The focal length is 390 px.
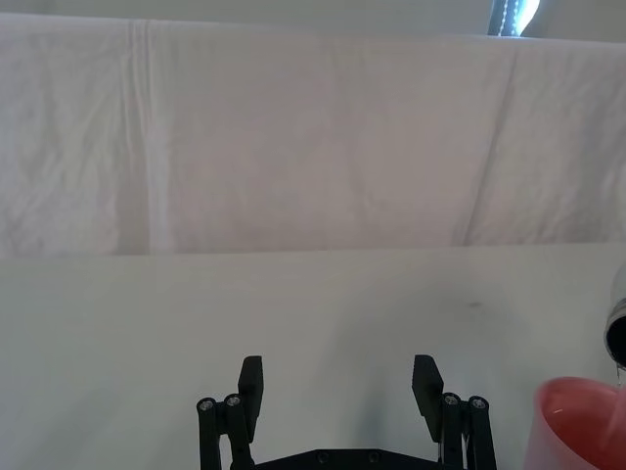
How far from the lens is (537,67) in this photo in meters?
0.547

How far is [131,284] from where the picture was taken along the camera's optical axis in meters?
0.484

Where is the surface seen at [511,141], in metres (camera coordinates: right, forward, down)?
(0.301, 0.596, -0.145)

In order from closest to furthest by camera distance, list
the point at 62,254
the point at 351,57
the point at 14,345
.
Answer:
the point at 14,345
the point at 351,57
the point at 62,254

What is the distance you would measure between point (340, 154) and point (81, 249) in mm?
417

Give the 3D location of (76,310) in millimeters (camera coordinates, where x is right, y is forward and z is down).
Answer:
(-268, 431, 85)

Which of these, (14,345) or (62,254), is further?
(62,254)

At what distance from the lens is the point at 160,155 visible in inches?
21.25

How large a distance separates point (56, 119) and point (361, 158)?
1.361 ft

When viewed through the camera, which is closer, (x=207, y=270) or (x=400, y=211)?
(x=207, y=270)

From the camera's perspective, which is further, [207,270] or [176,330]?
[207,270]

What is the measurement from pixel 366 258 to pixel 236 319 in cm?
21.6

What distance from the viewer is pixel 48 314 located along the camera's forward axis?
16.70 inches

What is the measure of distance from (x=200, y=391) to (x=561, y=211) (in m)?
0.649

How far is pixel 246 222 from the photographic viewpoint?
0.601 meters

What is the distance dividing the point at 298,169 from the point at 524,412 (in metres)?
0.403

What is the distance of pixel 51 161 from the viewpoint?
524 millimetres

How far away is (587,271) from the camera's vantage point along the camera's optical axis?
550 mm

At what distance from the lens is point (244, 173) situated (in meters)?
0.565

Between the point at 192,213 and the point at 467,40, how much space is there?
1.500 feet

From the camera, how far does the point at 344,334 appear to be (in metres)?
0.407

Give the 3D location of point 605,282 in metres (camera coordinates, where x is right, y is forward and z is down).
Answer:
(0.396, 0.526, 0.065)

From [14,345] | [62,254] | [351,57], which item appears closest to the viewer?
[14,345]
